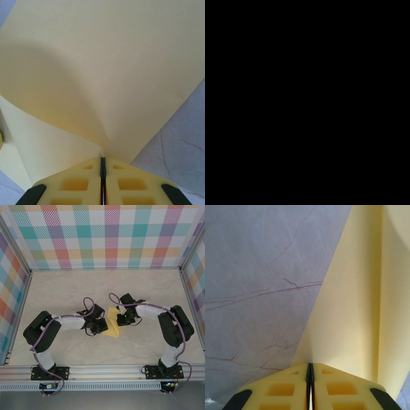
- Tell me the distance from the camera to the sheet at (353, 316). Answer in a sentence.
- Seen from the camera, the sheet at (353, 316) lies at a depth of 9.7 centimeters.
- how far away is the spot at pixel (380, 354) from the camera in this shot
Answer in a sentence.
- In this image, the depth of the spot at pixel (380, 354) is roughly 12.3 centimeters.
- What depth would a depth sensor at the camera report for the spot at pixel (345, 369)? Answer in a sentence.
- The range from the camera to the spot at pixel (345, 369) is 11.2 centimeters.
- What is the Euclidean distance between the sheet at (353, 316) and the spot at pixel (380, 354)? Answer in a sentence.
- The spot at pixel (380, 354) lies at a distance from the sheet at (353, 316) of about 4.8 centimeters.
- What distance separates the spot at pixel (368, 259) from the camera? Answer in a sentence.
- Seen from the camera, the spot at pixel (368, 259) lies at a depth of 8.6 centimeters.
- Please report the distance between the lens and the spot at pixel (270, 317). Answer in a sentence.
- In camera coordinates, the spot at pixel (270, 317) has a depth of 6.9 centimeters.
